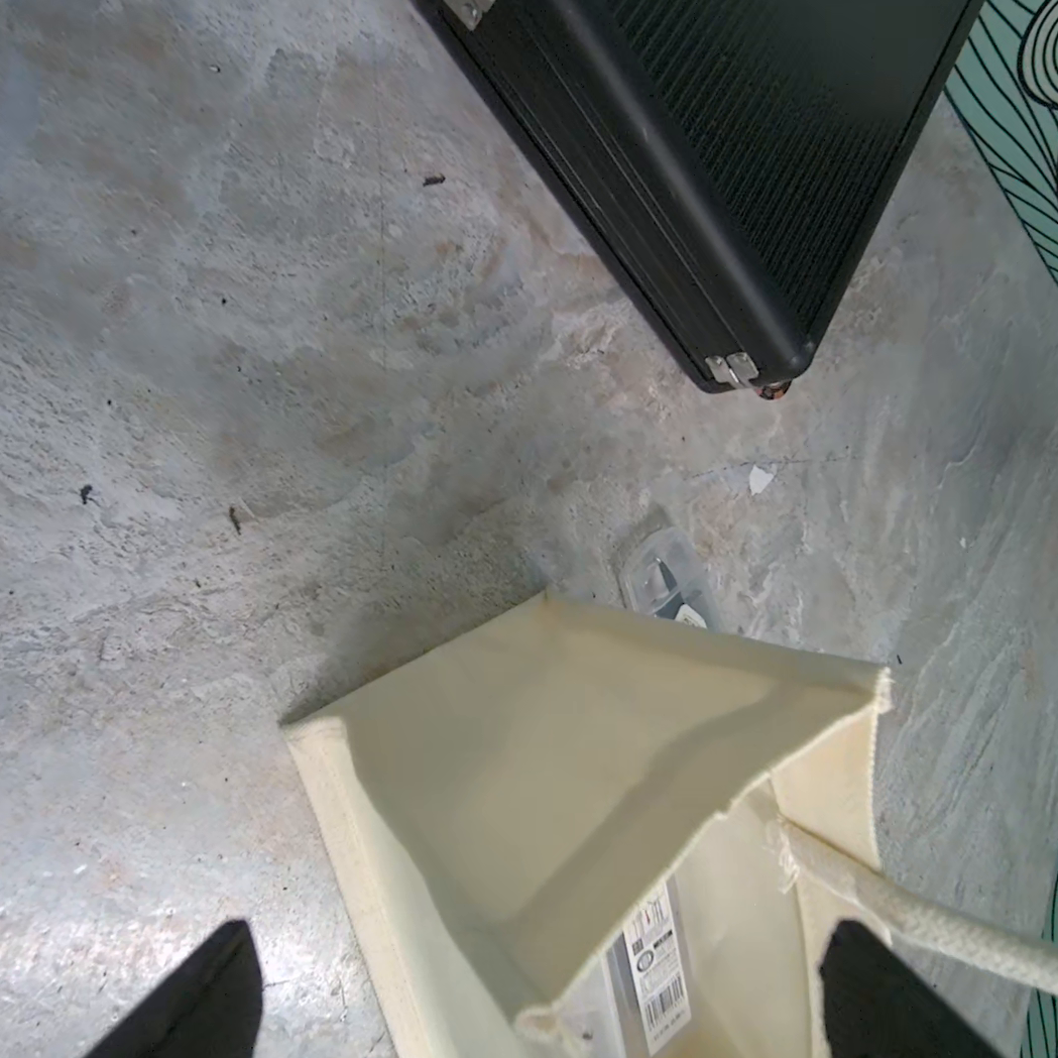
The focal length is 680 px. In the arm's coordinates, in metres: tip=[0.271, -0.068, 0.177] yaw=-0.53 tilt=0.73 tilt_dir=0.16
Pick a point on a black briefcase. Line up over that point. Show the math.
Black briefcase: at (710, 86)
Where the gripper would land: (260, 699)
Error right in the image ≈ 0.152 m
Error up in the image ≈ 0.215 m
Image right, in the arm's axes = (cos(yaw), sin(yaw)) = (cos(-0.53), sin(-0.53)) = (0.863, -0.506)
Image up, in the arm's axes = (-sin(yaw), cos(yaw)) = (0.506, 0.863)
Move = error right × image right + error up × image up = 0.152 × (0.863, -0.506) + 0.215 × (0.506, 0.863) = (0.240, 0.109) m
Goal = tip + move = (0.271, -0.068) + (0.240, 0.109) = (0.511, 0.041) m
Length of the move = √(0.240² + 0.109²) = 0.264 m
Already lined up (within 0.02 m)? 0.264 ≥ 0.02, so no
